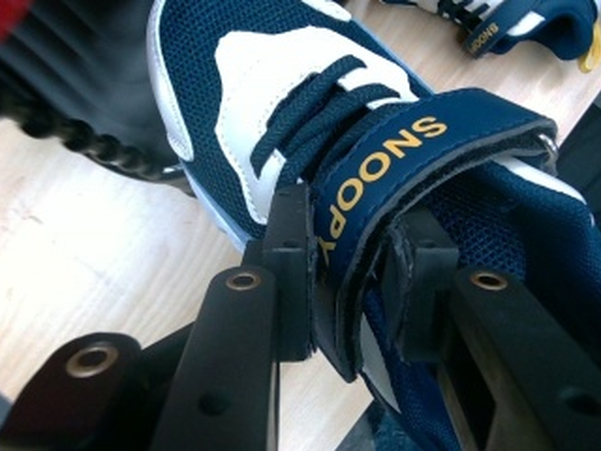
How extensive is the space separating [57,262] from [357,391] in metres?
0.327

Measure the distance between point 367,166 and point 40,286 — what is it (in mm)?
433

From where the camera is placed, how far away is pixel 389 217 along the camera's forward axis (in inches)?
3.56

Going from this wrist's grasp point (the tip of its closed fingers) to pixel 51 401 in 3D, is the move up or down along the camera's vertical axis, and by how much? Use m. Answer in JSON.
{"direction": "down", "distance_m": 0.021}

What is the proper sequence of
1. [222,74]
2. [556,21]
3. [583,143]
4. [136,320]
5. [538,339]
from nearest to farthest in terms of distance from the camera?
[538,339]
[222,74]
[556,21]
[136,320]
[583,143]

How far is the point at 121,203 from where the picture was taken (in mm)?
414

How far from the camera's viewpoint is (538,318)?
0.065m

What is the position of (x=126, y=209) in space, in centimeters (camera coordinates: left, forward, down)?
(17.4, 41.4, -1.6)

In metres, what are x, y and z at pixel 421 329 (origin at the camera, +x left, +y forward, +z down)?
(-0.025, 0.085, 0.022)

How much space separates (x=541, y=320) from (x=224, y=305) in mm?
53

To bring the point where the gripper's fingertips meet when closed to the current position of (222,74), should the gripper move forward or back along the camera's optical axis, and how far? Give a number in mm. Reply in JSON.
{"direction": "forward", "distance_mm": 40}

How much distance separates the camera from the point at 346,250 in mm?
94

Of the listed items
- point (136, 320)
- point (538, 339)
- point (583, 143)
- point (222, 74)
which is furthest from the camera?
point (583, 143)

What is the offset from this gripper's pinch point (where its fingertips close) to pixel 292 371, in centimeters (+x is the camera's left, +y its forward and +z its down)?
(2.1, 28.9, 14.1)

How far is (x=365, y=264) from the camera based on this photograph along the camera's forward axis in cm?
9.4

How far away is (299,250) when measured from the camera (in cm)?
8.3

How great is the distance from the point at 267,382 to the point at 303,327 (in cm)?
3.1

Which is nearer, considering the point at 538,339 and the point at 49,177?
the point at 538,339

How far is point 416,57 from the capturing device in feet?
1.315

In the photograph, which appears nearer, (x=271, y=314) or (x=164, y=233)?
(x=271, y=314)

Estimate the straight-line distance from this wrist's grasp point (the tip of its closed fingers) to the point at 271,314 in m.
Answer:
0.048

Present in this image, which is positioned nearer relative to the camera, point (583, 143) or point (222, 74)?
point (222, 74)

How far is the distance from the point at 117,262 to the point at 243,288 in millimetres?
380

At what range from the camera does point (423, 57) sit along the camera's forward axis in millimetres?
400

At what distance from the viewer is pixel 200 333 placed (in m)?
0.065

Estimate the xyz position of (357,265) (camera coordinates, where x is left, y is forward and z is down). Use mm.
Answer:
(-13, 94, 9)

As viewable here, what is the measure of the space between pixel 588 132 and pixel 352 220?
0.487 metres
